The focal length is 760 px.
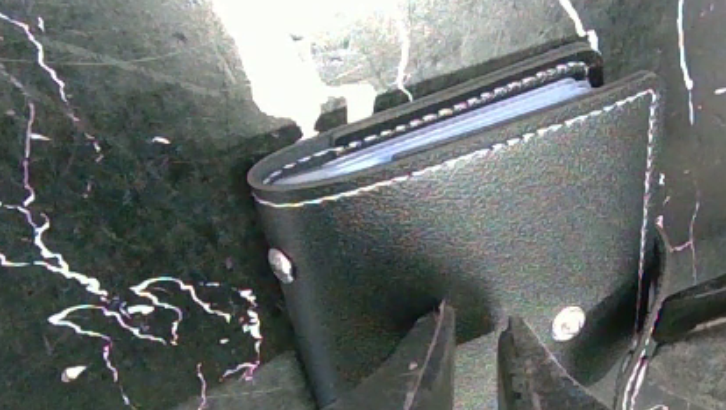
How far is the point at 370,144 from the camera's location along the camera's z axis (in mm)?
133

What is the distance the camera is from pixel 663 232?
189 millimetres

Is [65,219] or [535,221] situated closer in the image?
[65,219]

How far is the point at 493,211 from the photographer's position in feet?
0.458

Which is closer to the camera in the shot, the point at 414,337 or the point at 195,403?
the point at 414,337

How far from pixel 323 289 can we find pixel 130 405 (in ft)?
0.139

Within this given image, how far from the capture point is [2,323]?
127 millimetres

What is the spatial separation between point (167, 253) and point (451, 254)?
0.049 meters

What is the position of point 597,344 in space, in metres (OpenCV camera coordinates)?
(0.053, 0.032, 0.167)

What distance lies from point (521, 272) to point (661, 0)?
0.064 meters

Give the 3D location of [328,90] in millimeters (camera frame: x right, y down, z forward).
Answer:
(-5, -19, 131)

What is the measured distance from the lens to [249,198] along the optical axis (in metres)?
0.135

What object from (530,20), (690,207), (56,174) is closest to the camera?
(56,174)

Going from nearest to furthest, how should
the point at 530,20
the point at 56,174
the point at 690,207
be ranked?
the point at 56,174 → the point at 530,20 → the point at 690,207

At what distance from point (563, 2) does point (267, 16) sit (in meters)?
0.058

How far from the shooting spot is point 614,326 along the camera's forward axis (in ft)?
0.544

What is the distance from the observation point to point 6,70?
11.1cm

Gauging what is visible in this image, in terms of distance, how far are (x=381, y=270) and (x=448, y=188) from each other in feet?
0.062

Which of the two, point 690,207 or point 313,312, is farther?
point 690,207

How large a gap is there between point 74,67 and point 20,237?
28 mm

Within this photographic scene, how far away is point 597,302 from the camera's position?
0.526 feet

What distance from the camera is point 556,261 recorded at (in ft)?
0.494

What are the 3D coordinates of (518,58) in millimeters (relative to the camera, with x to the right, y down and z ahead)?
(29, -27, 140)
